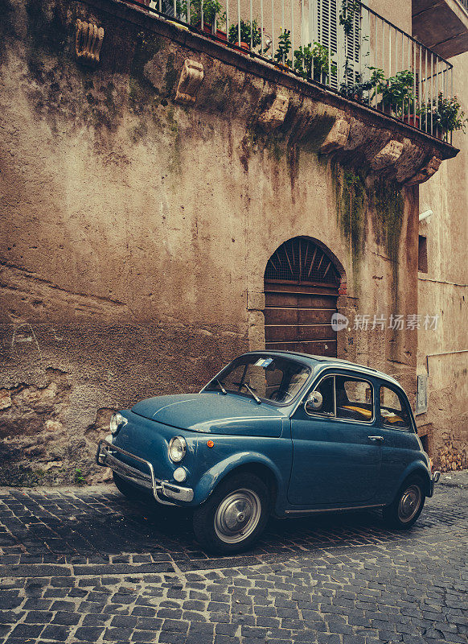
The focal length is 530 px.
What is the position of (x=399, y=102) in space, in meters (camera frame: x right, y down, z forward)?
(2.93, -3.89, 9.31)

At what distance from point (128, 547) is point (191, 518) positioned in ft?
1.72

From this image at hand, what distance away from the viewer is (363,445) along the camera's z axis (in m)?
5.10

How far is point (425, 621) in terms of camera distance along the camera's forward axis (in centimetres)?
357

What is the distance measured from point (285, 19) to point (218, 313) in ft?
17.3

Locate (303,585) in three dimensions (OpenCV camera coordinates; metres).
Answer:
(0.50, 1.90, 3.79)

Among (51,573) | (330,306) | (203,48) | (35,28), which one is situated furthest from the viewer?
(330,306)

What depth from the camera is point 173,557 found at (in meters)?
3.90

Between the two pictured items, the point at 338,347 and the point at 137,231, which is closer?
the point at 137,231

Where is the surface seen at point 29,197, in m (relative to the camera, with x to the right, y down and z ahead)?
(-2.12, -1.29, 5.45)

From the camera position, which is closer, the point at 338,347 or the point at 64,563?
the point at 64,563

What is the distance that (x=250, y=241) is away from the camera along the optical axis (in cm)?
741

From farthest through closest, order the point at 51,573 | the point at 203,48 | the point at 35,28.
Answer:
1. the point at 203,48
2. the point at 35,28
3. the point at 51,573

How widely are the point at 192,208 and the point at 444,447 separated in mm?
8834

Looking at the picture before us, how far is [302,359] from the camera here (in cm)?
507

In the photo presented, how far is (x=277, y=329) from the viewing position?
8016mm

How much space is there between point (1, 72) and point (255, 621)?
17.8 ft

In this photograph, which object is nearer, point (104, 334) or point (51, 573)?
point (51, 573)

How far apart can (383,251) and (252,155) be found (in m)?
3.54

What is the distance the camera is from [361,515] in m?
6.16

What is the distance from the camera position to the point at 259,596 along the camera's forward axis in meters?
3.53

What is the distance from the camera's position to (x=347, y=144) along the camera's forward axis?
861cm

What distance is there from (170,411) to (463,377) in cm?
1111
